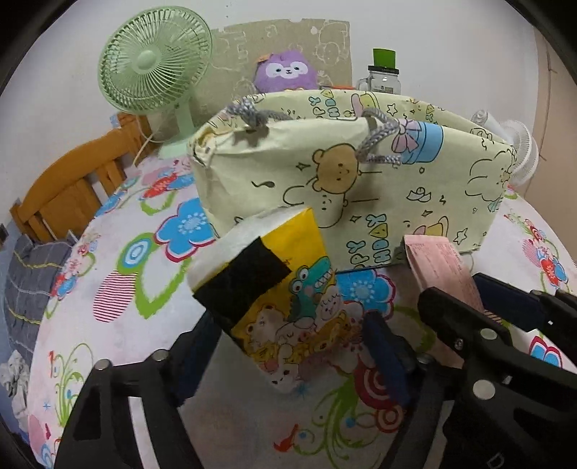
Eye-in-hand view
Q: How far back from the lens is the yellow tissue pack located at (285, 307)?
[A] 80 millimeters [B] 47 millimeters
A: [A] 80 millimeters
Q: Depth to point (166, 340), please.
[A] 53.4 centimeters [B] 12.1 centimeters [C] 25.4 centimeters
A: [B] 12.1 centimeters
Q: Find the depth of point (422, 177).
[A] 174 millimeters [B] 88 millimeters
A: [B] 88 millimeters
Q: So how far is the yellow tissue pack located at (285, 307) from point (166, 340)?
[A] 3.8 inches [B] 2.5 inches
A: [A] 3.8 inches
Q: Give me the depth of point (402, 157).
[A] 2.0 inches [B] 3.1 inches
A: [B] 3.1 inches
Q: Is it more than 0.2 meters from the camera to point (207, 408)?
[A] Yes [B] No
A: [B] No
